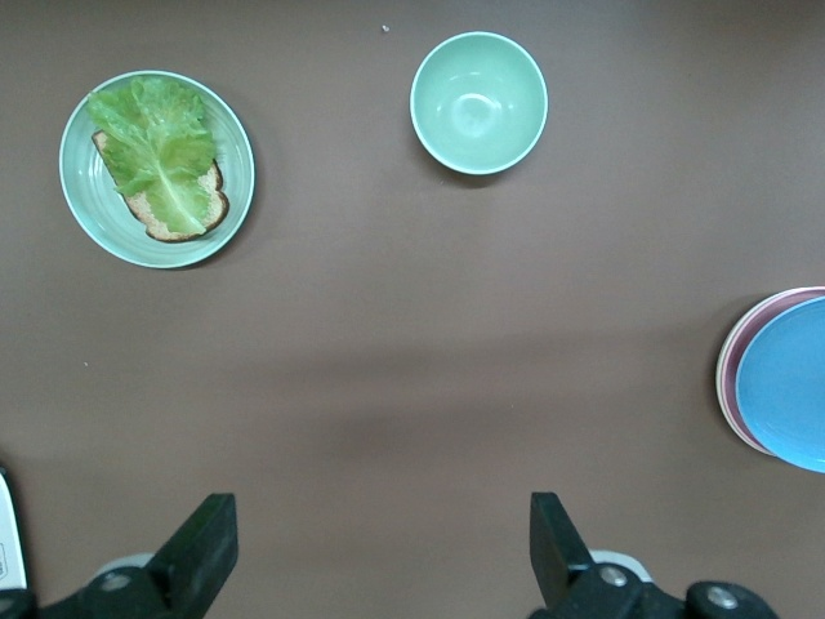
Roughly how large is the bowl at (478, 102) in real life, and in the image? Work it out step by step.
Physical size ≈ 13.8 cm
Opposite edges: (479, 31), (479, 174)
Size in pixels = 174 − 31 = 143 px
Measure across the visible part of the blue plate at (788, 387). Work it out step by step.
Physical size ≈ 16.4 cm
Opposite edges: (780, 314), (780, 458)
Size in pixels = 458 − 314 = 144 px
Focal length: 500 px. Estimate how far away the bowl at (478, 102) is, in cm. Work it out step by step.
Distance = focal length × physical size / size in pixels = 500 × 13.8 / 143 = 48.3 cm
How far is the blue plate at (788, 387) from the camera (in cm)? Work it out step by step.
Distance = focal length × physical size / size in pixels = 500 × 16.4 / 144 = 56.9 cm
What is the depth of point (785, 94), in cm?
54.4
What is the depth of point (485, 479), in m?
0.586
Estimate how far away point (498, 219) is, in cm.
55.4
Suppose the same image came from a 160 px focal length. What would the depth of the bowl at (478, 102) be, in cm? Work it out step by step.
Distance = focal length × physical size / size in pixels = 160 × 13.8 / 143 = 15.4 cm
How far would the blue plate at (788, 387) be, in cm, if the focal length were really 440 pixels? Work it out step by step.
Distance = focal length × physical size / size in pixels = 440 × 16.4 / 144 = 50.1 cm
